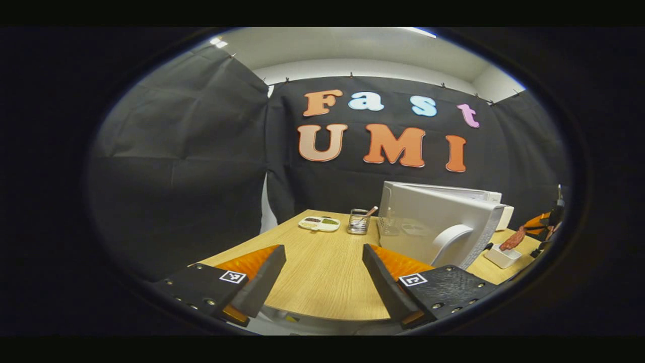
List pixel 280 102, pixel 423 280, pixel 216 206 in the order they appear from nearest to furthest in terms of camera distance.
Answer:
pixel 423 280, pixel 216 206, pixel 280 102

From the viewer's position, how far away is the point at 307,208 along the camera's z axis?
109.4 cm

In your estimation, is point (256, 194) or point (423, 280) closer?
point (423, 280)

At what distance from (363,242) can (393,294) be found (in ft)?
1.624

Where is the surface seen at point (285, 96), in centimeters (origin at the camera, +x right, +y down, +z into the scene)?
(-30.2, -83.2, 112.8)

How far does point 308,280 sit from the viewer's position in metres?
0.289

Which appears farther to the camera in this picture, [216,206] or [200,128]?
[216,206]

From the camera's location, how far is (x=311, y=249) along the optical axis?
44.6 cm

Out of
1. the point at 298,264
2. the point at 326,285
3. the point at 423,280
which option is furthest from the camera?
the point at 298,264

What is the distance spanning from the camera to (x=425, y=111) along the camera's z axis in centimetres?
82.3

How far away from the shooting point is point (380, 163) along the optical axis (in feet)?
2.981

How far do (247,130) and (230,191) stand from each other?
0.479 metres

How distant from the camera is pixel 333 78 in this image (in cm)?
104.5

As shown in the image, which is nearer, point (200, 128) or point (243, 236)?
point (200, 128)

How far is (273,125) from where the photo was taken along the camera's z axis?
1.132 metres

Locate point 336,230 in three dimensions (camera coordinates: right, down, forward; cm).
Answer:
(6.1, 21.8, 64.8)

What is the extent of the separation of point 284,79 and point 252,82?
49.3 cm

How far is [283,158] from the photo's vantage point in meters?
1.143

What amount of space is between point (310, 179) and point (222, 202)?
0.574 m

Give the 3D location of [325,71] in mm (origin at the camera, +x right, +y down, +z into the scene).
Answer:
(29, -1267, 1224)

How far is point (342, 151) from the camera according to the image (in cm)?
96.3

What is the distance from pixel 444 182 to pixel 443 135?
0.350 metres

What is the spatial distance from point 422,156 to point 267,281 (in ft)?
3.363
